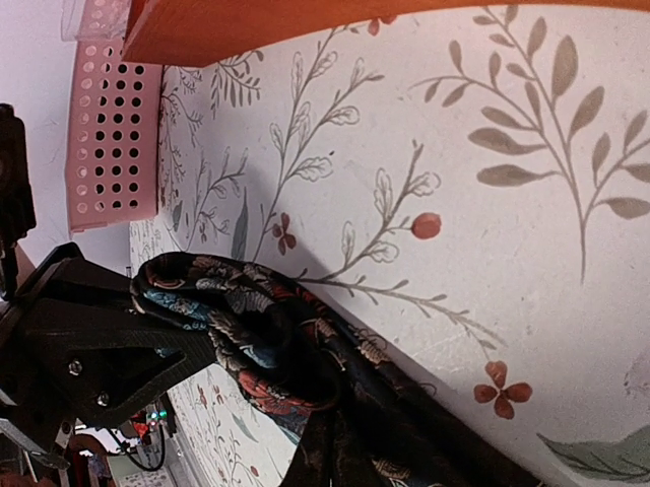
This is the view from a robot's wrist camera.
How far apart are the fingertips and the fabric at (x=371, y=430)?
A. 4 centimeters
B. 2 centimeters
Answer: B. 2 centimeters
